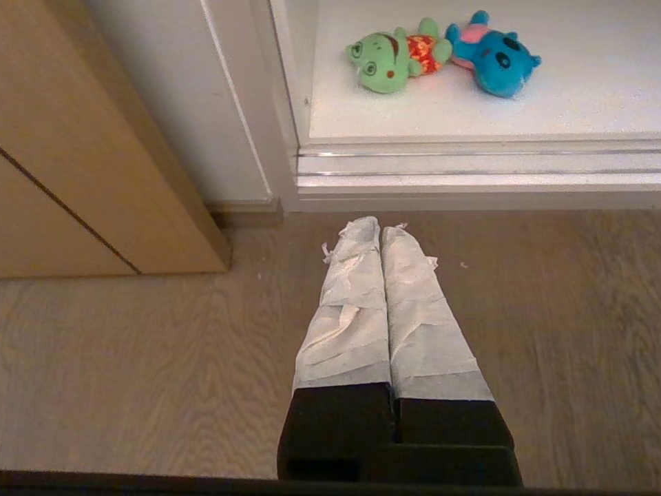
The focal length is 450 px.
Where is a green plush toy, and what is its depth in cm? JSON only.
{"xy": [392, 57], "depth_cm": 79.0}
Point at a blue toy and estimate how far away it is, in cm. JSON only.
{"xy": [489, 52], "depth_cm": 77.7}
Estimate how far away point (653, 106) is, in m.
0.811
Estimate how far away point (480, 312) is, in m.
0.743
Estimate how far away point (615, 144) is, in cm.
79.1
